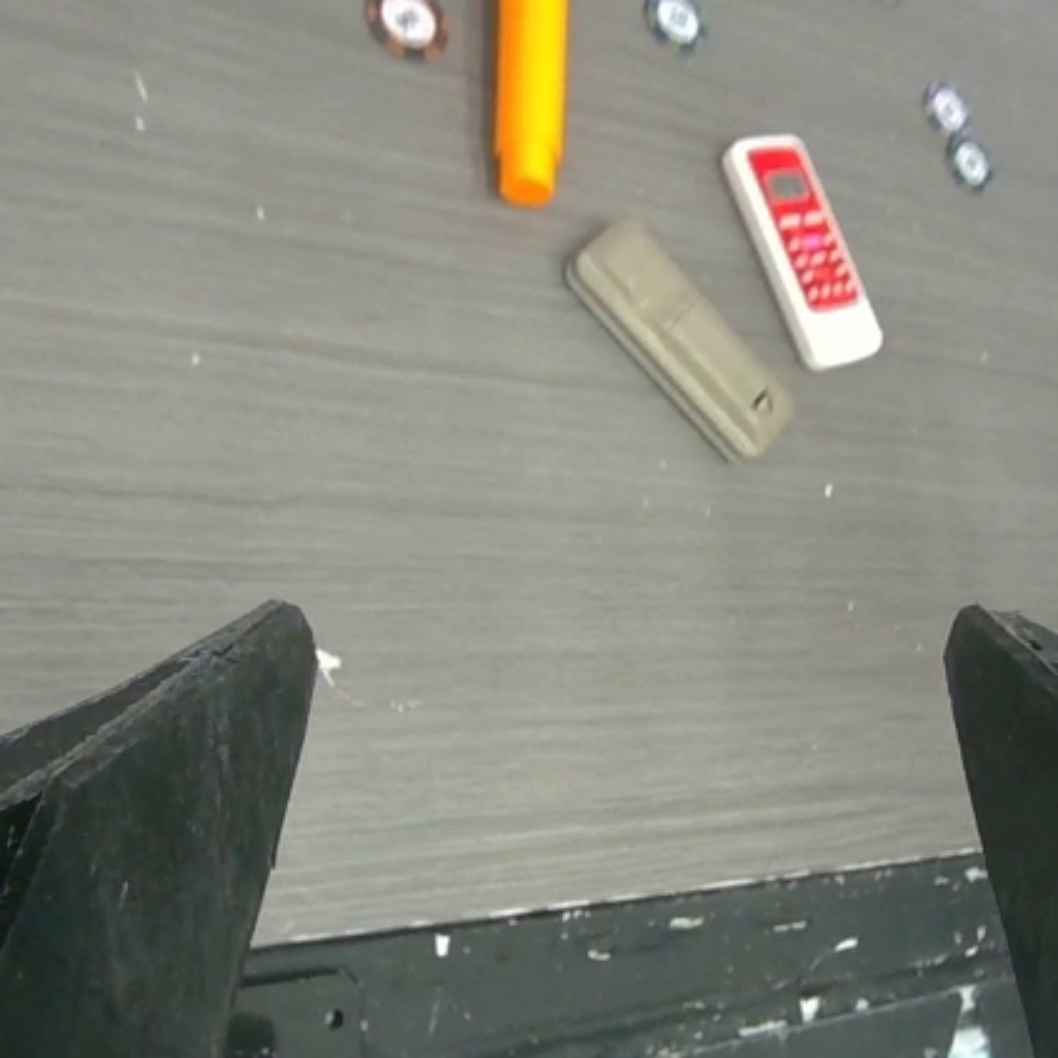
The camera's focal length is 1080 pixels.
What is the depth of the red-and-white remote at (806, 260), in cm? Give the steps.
Actual span ≈ 13.3 cm
Edges: (757, 139), (848, 361)
Span in the image = sqrt((848 - 757)^2 + (361 - 139)^2) = 240 px
Depth = focal length * actual span / span in the image = 1080 * 13.3 / 240 = 59.9 cm
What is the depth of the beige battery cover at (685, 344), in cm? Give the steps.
Actual span ≈ 13.1 cm
Edges: (593, 243), (771, 439)
Span in the image = sqrt((771 - 593)^2 + (439 - 243)^2) = 265 px
Depth = focal length * actual span / span in the image = 1080 * 13.1 / 265 = 53.4 cm
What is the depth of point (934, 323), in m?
0.658
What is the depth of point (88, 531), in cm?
38.2
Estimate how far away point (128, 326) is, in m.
0.409
